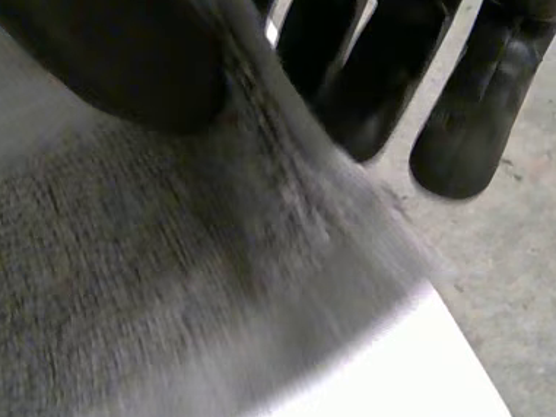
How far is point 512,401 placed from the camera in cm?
52.7

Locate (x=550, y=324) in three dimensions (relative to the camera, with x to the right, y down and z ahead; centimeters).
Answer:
(23.6, 10.0, 49.8)

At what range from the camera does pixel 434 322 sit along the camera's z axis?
0.46 metres

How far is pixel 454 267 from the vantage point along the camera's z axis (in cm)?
51.7

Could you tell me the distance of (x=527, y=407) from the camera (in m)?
0.52

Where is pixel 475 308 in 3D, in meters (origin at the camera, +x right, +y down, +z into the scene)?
(0.177, 0.090, 0.519)

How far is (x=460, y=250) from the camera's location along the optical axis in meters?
0.51

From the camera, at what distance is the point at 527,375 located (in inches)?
20.33

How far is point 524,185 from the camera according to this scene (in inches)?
18.80

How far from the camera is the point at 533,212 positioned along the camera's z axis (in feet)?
1.57

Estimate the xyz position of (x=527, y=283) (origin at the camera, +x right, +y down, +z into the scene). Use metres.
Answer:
(0.215, 0.065, 0.497)

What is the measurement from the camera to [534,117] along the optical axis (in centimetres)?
46.1
